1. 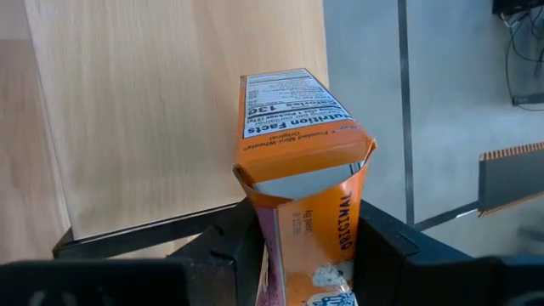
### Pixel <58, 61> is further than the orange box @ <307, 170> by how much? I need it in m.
0.087

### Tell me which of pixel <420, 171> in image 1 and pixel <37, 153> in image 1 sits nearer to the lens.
pixel <37, 153> in image 1

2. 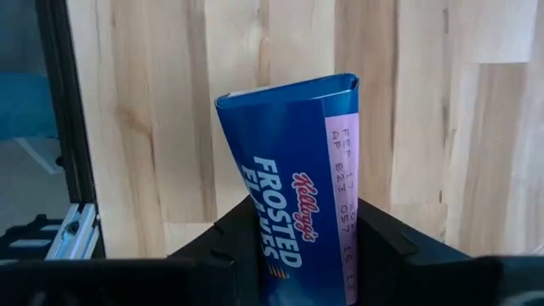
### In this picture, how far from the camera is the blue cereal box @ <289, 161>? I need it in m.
0.073

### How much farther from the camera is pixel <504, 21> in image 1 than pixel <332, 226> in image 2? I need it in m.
2.055

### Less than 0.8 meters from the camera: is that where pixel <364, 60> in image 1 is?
No.

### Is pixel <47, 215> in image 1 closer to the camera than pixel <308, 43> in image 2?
No.

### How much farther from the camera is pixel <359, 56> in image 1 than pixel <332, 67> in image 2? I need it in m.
1.331

